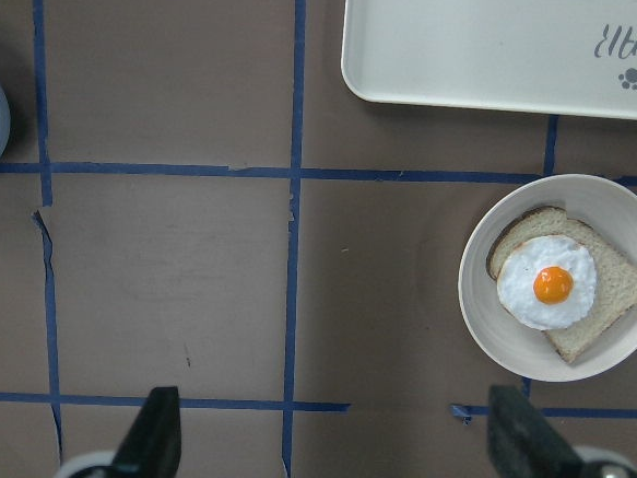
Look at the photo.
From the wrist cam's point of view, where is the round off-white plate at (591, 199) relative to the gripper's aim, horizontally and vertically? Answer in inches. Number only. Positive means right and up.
(+10.5, +1.5)
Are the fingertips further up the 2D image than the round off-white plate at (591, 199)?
no
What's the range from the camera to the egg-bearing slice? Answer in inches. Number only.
18.3
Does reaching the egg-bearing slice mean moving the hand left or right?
right
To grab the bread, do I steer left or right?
right
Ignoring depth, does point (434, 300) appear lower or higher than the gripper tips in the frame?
higher
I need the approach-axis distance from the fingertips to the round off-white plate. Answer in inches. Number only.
12.7
